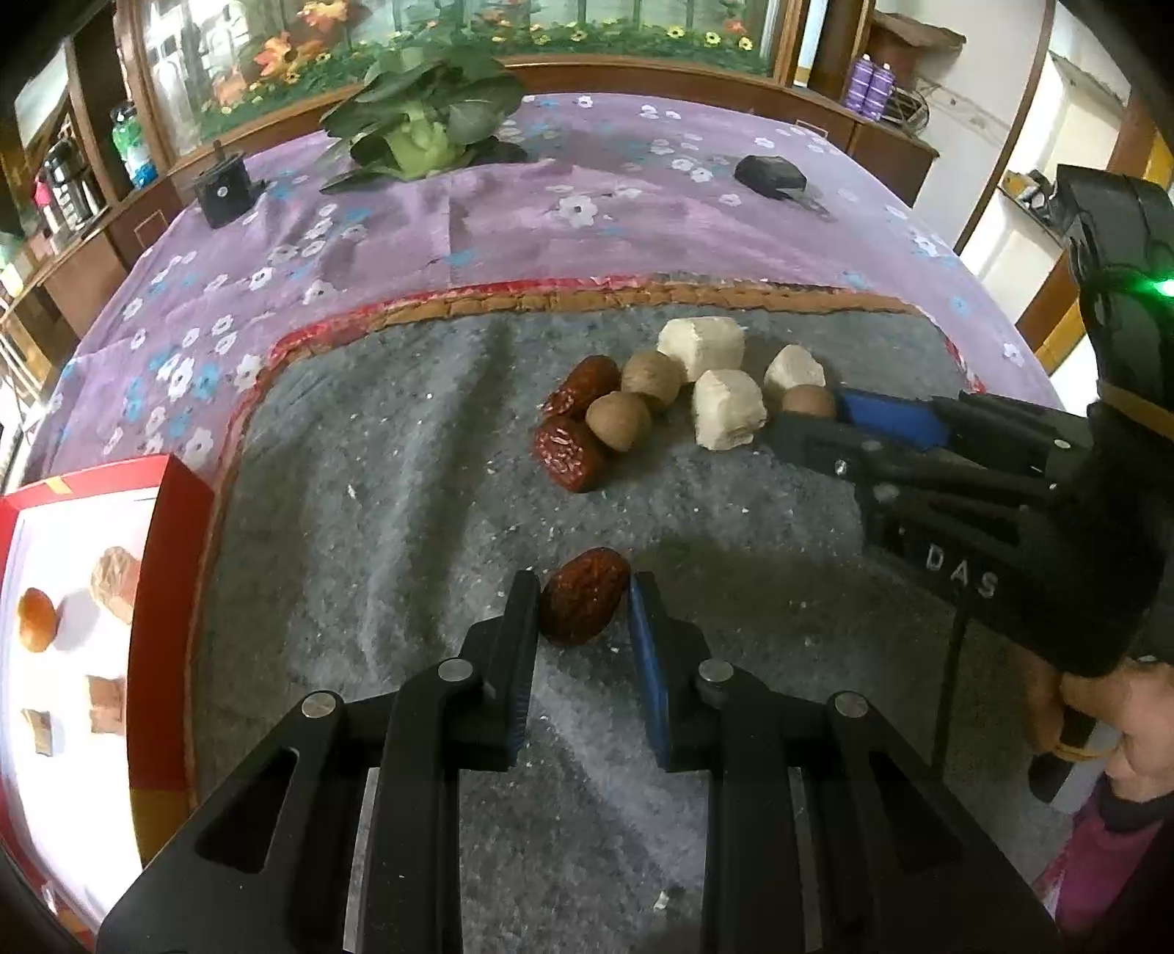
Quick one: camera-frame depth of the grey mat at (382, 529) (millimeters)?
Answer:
It's roughly 141 millimeters from the lens.
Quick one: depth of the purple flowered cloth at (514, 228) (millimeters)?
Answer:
It's roughly 233 millimeters from the lens.
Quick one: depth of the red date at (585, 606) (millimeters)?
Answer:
It's roughly 114 millimeters from the lens.
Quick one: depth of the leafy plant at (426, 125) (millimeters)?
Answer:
It's roughly 239 millimeters from the lens.
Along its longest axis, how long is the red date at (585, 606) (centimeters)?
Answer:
Roughly 3.0 centimeters.
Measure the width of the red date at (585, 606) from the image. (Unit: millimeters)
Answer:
roughly 20 millimeters
